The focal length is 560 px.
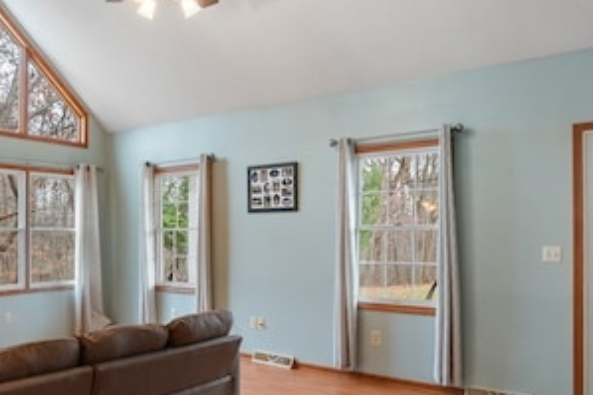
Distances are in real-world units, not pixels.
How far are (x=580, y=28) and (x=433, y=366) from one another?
281 centimetres

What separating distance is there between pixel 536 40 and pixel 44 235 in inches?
207

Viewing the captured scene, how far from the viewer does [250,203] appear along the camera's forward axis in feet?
20.2

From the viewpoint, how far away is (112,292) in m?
7.11

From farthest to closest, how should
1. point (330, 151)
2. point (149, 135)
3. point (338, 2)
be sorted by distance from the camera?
point (149, 135) → point (330, 151) → point (338, 2)

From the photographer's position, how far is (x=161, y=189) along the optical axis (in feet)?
22.4

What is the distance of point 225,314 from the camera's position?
139 inches

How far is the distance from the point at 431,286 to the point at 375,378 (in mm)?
992

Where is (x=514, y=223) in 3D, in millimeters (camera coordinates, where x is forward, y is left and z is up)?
(4988, -1648, -230)

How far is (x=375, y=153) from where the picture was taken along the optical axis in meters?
5.68

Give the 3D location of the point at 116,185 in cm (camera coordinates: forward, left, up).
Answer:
(714, 239, 16)

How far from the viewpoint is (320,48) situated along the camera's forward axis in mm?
5336

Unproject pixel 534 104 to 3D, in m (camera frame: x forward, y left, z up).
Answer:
(4.98, -1.75, 0.70)

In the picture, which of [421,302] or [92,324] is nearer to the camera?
[421,302]

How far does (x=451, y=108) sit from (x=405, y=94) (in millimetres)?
422

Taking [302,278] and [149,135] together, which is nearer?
[302,278]

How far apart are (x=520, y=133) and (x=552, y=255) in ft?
3.19

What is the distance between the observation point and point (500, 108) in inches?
201

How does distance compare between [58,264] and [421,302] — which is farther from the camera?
[58,264]

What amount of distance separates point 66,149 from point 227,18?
9.30ft

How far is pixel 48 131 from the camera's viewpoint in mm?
6492

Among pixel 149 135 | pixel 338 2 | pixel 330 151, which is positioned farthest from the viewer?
pixel 149 135

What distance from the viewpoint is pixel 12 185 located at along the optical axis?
605cm
